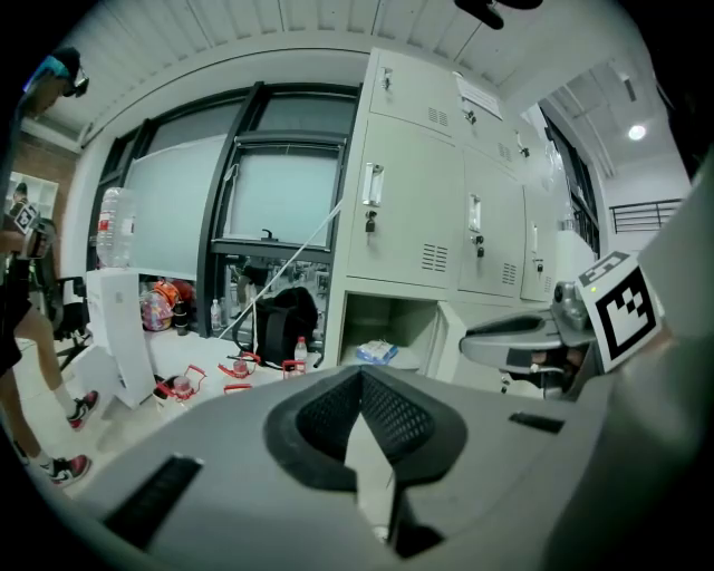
**does the spot at (404, 206) sit closer to the lens than the spot at (369, 300) does**
yes

**Tell me how far into the scene the spot at (354, 139) sits, measured from the camera. (in centimetres) Tell me briefly.**
About 33.7 cm.

**The spot at (305, 350) vs the spot at (227, 377): how much deeper into the scene is the first? (in centimetres) Answer in a sentence.**
That's about 24.8 cm.

**Distance from camera to the spot at (422, 402): does it exceed 10 cm?**
no

**Please report the distance between the lens and the spot at (340, 388). (in centimetres) Answer in a sentence.**
The depth is 8.4 cm.

